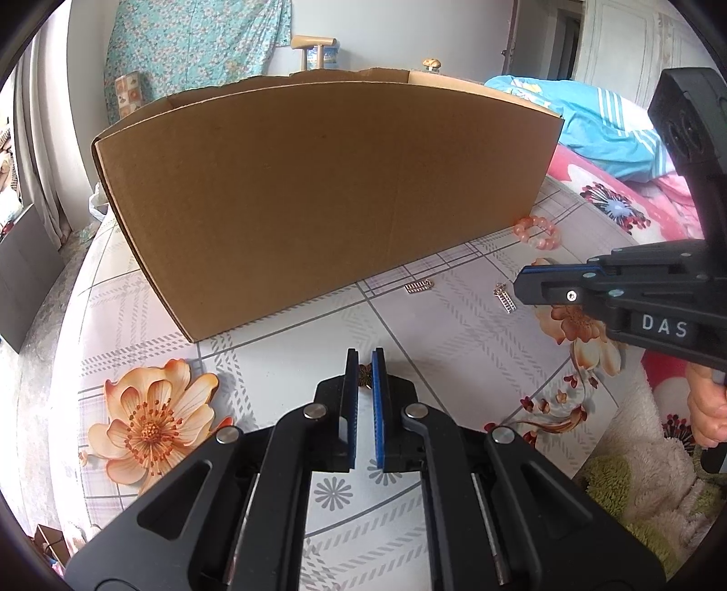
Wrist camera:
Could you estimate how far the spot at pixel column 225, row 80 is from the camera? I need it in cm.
~133.2 cm
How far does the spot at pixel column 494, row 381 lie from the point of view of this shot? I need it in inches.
~5.0 in
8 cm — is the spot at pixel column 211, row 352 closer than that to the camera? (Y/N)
N
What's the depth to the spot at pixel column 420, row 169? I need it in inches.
~5.0 in
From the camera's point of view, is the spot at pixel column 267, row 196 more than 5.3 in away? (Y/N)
N
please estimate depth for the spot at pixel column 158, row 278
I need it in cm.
~9.4 cm
